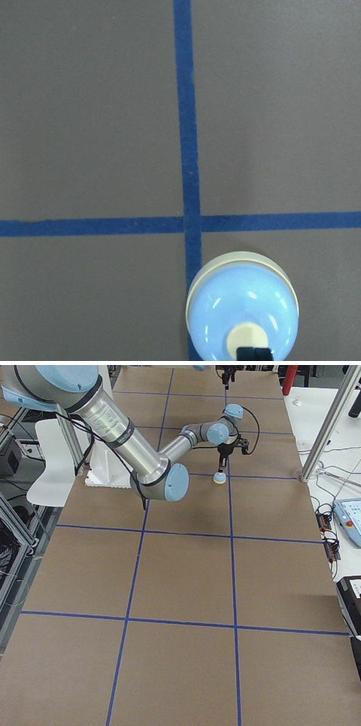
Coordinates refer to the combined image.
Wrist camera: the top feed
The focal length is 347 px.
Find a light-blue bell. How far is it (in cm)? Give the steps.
Position in the image: (244, 307)
Edges: (186, 306), (298, 306)
Apparent span = 298 - 186 = 112 px
Physical span ≈ 6.2 cm
Depth = focal length * physical span / apparent span = 347 * 6.2 / 112 = 19.2 cm
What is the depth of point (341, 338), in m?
0.215
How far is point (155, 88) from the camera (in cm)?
20.0
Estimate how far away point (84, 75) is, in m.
0.199
